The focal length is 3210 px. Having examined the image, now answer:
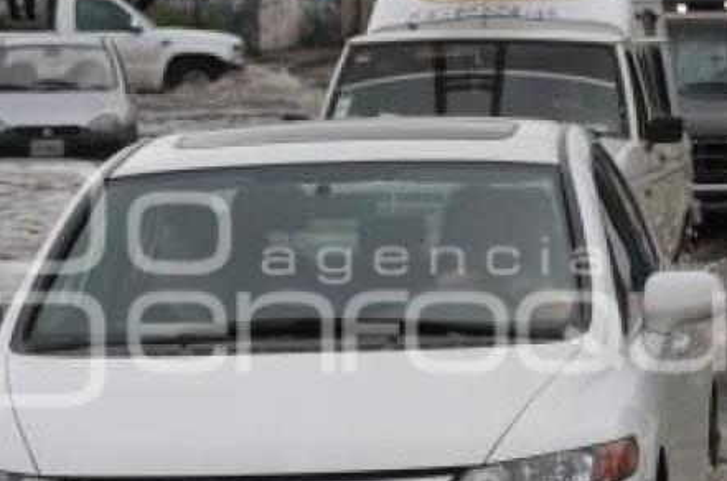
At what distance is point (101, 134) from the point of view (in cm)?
3363

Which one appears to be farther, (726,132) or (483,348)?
(726,132)

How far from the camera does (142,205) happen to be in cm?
906

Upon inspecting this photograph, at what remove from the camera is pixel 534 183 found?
9.09m

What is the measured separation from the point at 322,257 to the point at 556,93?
27.3ft

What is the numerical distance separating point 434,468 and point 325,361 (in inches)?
26.6

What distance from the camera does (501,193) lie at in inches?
356

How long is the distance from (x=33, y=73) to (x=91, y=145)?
177 cm

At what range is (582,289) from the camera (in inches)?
343

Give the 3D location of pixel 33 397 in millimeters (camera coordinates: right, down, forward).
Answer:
(-825, 394, 8028)

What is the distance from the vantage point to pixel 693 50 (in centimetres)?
2523

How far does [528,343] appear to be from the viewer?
836 cm

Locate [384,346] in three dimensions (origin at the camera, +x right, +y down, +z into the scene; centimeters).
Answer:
(6, 27, 825)

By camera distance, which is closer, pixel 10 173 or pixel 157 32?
pixel 10 173

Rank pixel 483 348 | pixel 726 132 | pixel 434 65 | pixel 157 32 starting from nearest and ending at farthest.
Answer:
pixel 483 348
pixel 434 65
pixel 726 132
pixel 157 32

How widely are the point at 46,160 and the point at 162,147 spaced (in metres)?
24.1

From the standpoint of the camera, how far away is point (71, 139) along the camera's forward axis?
110 ft

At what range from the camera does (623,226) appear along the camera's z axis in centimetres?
960

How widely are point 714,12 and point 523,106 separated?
9.84m

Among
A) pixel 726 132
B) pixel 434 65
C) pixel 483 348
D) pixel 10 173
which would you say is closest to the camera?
pixel 483 348

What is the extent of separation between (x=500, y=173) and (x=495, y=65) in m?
8.11

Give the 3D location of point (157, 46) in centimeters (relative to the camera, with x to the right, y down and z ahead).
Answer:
(-316, -297, 4924)

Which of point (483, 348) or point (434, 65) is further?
point (434, 65)
